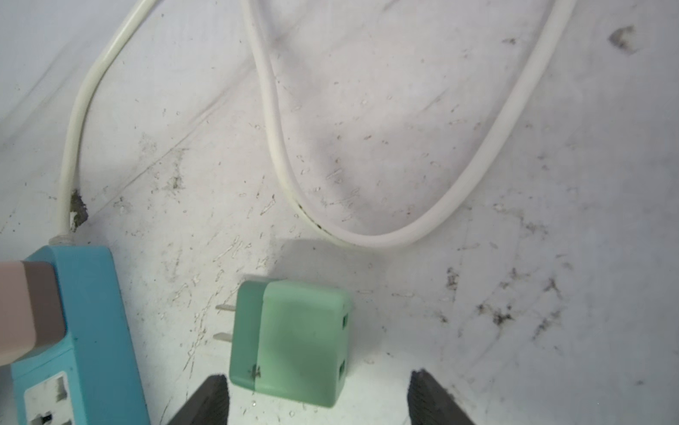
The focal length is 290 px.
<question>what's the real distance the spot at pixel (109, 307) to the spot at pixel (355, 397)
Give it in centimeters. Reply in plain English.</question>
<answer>The Euclidean distance from the spot at pixel (109, 307) to the spot at pixel (355, 397) measures 14 cm.</answer>
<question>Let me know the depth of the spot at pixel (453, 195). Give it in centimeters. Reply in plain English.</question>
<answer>The spot at pixel (453, 195) sits 12 cm from the camera.</answer>
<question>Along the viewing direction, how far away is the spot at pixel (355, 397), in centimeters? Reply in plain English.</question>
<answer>Relative to the camera, the spot at pixel (355, 397) sits at a depth of 13 cm.</answer>
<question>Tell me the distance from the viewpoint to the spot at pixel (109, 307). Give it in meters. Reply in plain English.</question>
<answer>The estimated depth of the spot at pixel (109, 307) from the camera is 0.15 m.</answer>
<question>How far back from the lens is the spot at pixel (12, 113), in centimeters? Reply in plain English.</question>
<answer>The spot at pixel (12, 113) has a depth from the camera of 22 cm.</answer>
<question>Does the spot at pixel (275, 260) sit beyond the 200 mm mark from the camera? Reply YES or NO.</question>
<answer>NO</answer>
